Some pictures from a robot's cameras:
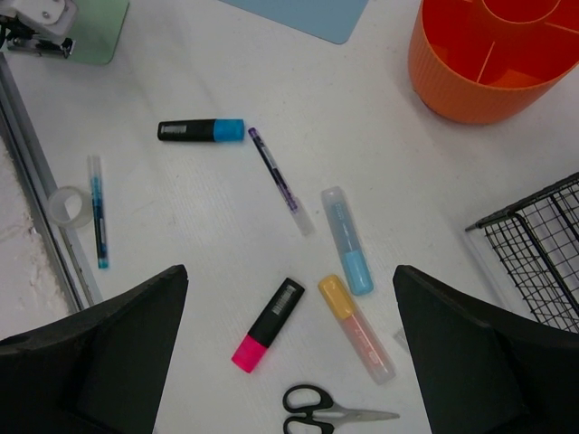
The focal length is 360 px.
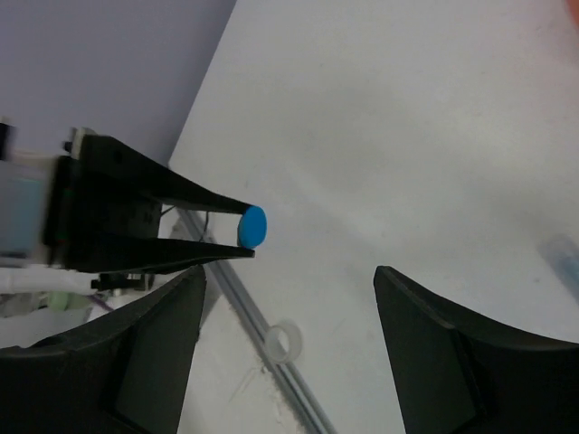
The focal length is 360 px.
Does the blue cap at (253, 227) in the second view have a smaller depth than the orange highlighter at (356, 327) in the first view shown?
Yes
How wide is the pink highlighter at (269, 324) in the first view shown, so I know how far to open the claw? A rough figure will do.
26 millimetres
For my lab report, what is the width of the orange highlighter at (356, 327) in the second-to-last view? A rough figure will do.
25 millimetres
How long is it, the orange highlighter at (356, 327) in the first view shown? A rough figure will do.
119 millimetres
